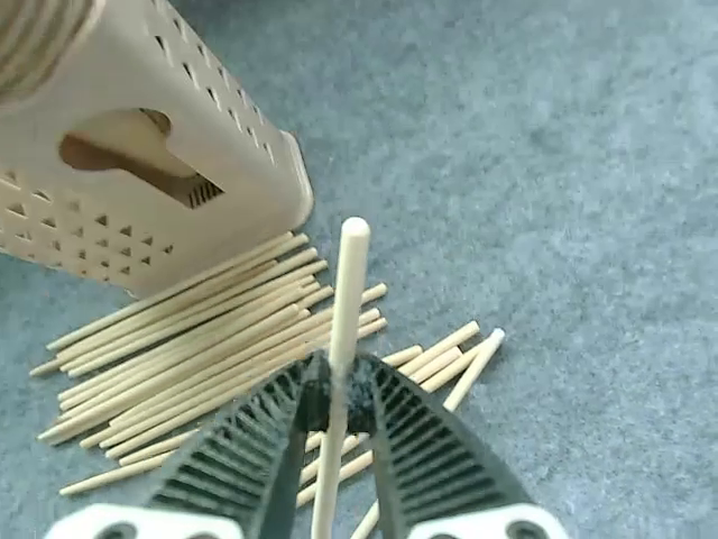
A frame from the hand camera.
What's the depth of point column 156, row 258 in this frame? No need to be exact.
Roughly 29 centimeters

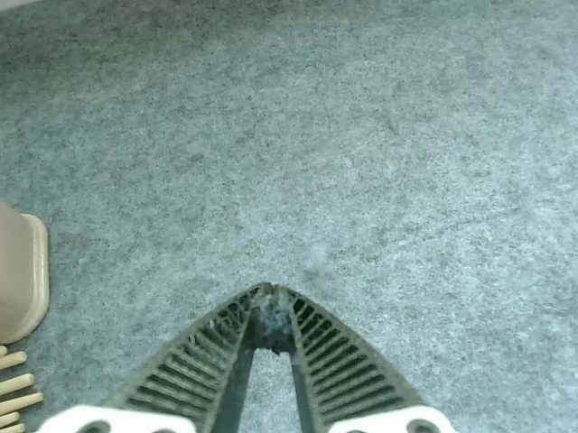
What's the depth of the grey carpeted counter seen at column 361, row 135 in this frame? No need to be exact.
Roughly 25 centimeters

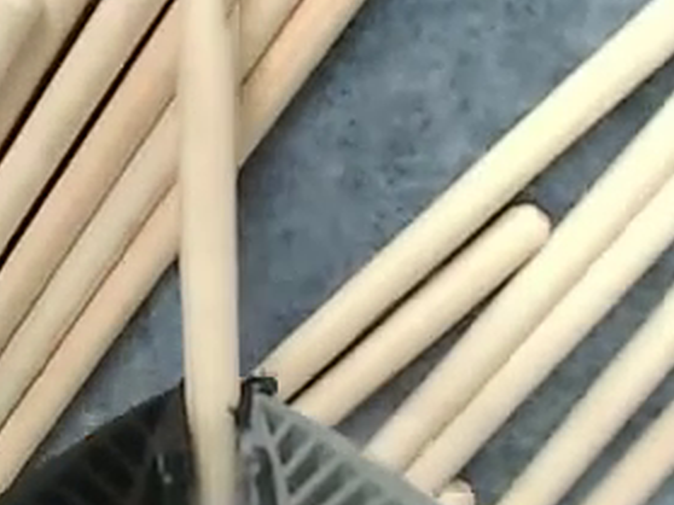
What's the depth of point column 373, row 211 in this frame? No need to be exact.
Roughly 13 centimeters

